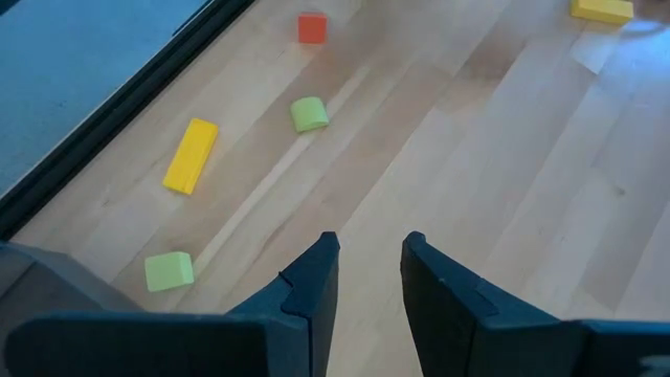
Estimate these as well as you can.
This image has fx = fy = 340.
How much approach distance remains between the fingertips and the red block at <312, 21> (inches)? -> 12.5 in.
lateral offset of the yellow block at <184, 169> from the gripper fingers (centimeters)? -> Left 16.2 cm.
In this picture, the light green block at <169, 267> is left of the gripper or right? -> Left.
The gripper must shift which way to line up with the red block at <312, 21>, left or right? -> Left.
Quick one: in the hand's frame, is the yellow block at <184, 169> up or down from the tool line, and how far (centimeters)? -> Down 3.7 cm.
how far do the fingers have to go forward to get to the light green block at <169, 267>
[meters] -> 0.157 m.
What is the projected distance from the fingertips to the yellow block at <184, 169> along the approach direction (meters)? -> 0.224 m.
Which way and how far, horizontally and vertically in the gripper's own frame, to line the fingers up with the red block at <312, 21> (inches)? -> Left 1.5 in, then up 4.2 in.
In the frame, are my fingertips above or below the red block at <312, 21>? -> Below.
